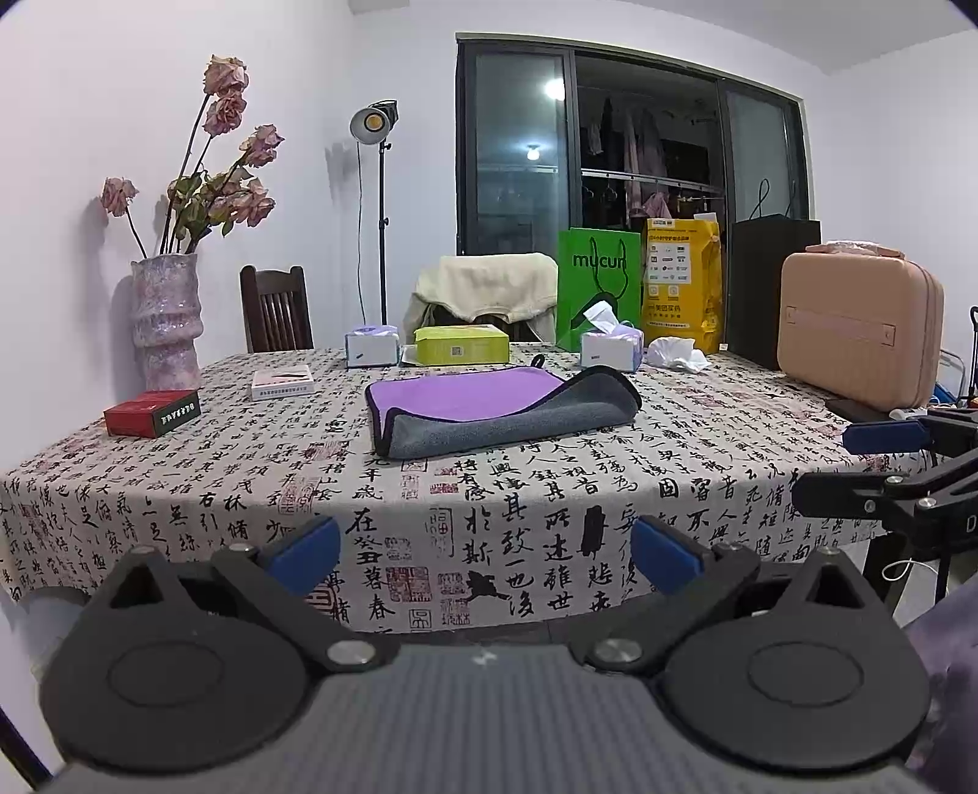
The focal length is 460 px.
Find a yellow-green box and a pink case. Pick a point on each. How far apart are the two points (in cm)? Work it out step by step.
Yellow-green box: pixel (462, 346), depth ≈ 83.1 cm
Pink case: pixel (856, 330), depth ≈ 51.4 cm
Gap in the image plane ≈ 60.2 cm
Depth gap = 83.1 - 51.4 = 31.7 cm
Total distance = √(gap in the image plane² + depth gap²) = √(60.2² + 31.7²) = 68.0 cm
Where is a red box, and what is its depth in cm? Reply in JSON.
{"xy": [153, 414], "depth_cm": 44.9}
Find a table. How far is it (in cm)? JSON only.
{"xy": [551, 489], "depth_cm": 35.2}
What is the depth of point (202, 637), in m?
0.053
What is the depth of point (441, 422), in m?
0.451
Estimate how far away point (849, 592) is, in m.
0.065
